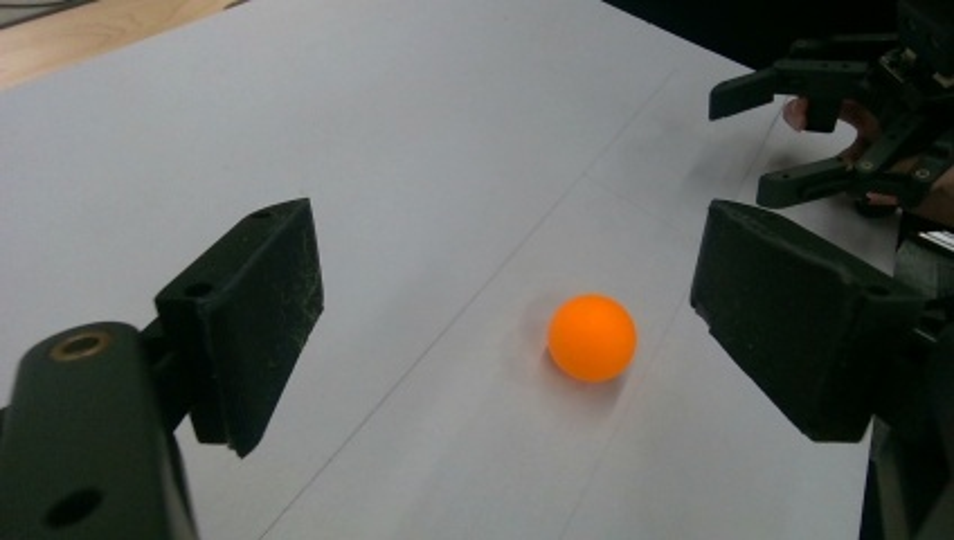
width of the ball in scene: 1.5 inches
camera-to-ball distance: 8.3 inches
